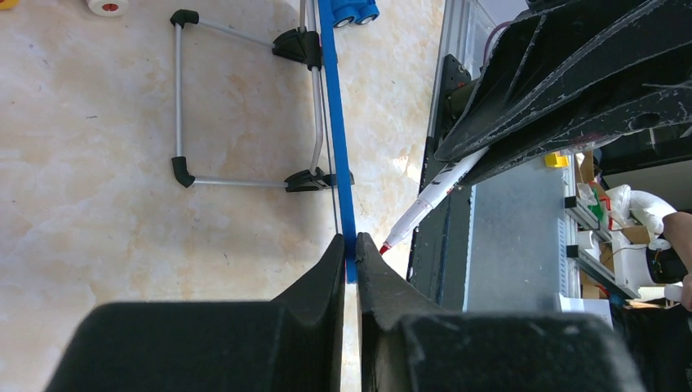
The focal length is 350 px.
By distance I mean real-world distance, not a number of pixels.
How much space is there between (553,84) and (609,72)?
19 millimetres

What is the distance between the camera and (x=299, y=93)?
0.387 m

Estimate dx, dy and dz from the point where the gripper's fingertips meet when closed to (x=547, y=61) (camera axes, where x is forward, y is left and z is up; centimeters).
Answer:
(1.0, -8.9, 8.0)

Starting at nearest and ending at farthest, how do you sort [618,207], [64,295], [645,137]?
[64,295] < [618,207] < [645,137]

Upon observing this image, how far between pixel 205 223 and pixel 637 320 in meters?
1.321

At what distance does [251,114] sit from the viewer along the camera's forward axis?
1.129 ft

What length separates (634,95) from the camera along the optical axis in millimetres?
135

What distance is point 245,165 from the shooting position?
330 millimetres

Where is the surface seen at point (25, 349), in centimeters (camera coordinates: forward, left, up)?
(21.3, 19.9, -9.3)

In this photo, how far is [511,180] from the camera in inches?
27.04

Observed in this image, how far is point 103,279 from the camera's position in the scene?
0.800 feet

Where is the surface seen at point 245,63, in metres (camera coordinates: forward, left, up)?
(0.349, 0.106, 0.132)

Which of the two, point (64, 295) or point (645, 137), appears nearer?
point (64, 295)

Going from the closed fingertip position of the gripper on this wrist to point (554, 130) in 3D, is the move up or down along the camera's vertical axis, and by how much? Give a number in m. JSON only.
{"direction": "up", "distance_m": 0.048}

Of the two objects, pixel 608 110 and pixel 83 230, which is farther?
pixel 83 230

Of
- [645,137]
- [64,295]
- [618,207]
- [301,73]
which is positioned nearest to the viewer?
[64,295]

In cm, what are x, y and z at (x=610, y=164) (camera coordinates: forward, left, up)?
(388.6, -288.6, 35.1)

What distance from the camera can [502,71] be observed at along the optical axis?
178 mm

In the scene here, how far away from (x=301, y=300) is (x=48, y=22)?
11.95 inches

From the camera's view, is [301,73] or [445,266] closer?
[301,73]

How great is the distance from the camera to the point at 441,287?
48.3cm

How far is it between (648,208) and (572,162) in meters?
2.397

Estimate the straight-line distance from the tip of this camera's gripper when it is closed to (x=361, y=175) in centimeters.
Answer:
28.2

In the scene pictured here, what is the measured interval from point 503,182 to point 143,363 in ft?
2.310

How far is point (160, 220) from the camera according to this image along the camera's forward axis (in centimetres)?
27.4

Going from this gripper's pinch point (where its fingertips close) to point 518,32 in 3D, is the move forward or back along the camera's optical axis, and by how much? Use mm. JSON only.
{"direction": "forward", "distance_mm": 22}

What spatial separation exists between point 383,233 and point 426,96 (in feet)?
0.800
